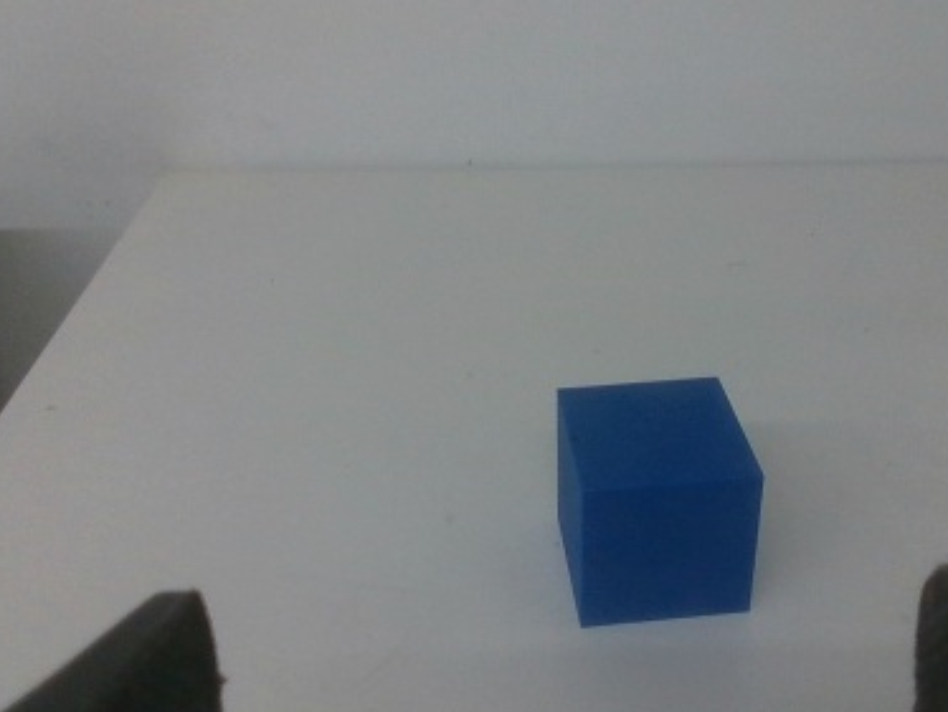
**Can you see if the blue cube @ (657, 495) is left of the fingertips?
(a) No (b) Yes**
(a) No

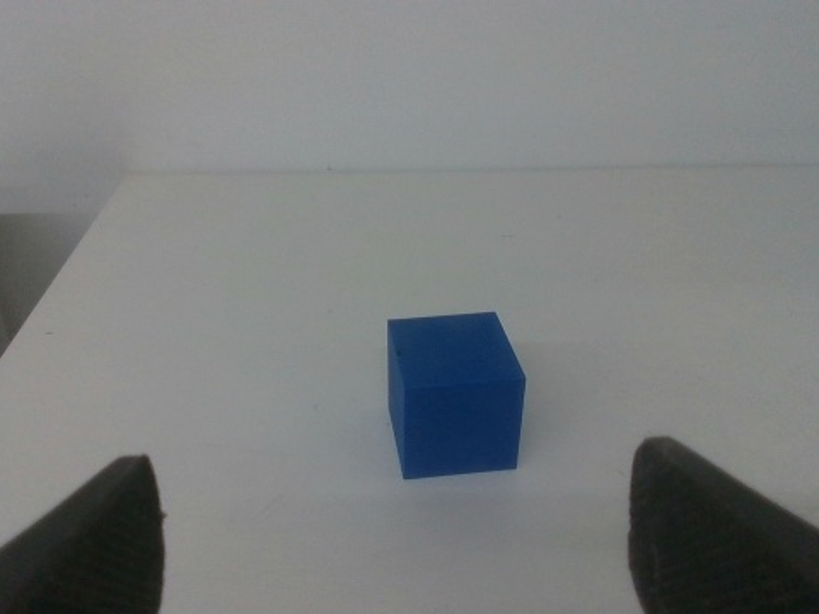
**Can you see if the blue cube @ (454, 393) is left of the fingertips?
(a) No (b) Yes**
(a) No

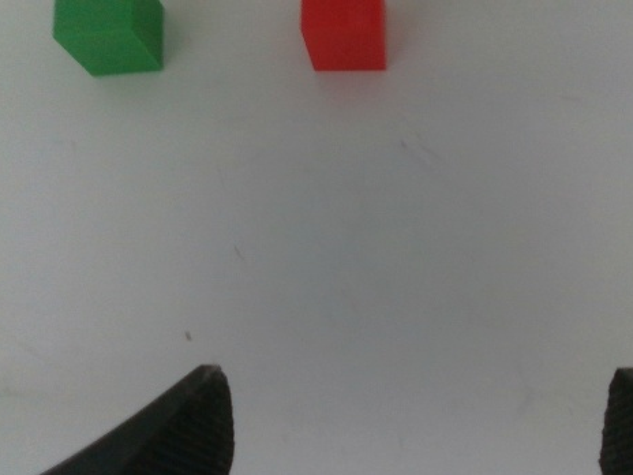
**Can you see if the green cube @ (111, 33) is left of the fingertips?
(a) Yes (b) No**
(a) Yes

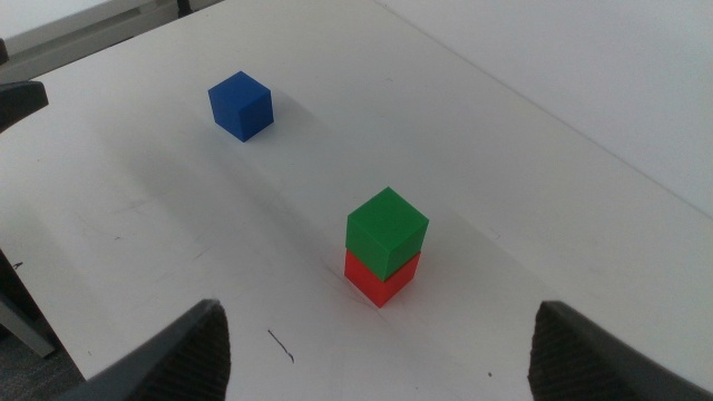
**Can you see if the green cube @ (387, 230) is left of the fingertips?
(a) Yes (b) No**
(b) No

